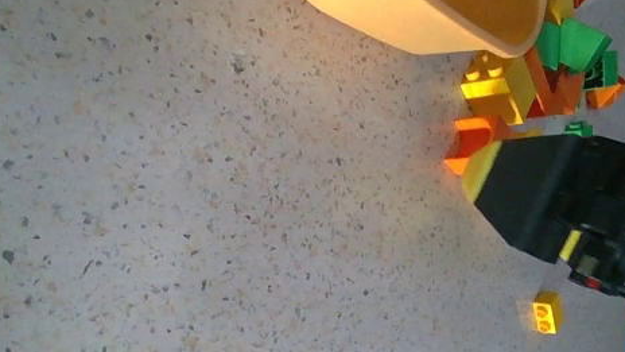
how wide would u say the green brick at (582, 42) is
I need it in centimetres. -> roughly 3.3cm
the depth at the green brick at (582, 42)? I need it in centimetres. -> roughly 37.8cm
